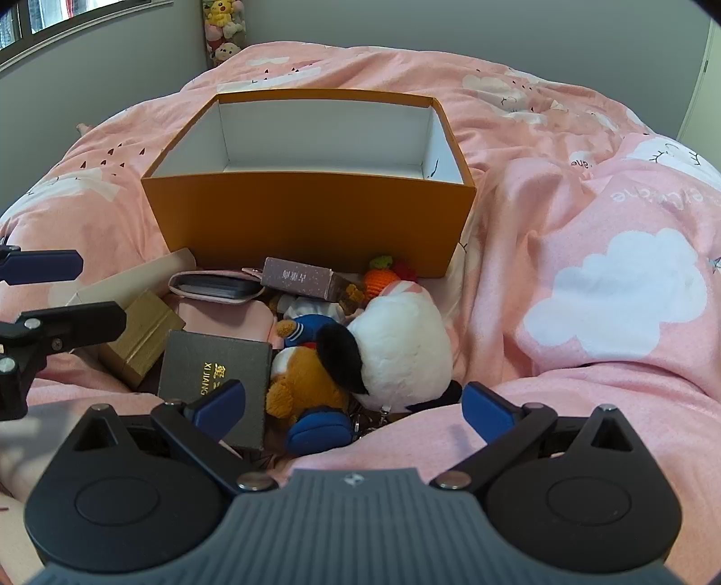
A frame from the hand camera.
Q: Which direction, left or right, would you tug the pink card wallet to get it nearer the middle of the image?
A: right
Q: With pixel x increasing to the right, is the gold box seen at 144,333's x-coordinate minus the image centre's x negative or positive?
A: negative
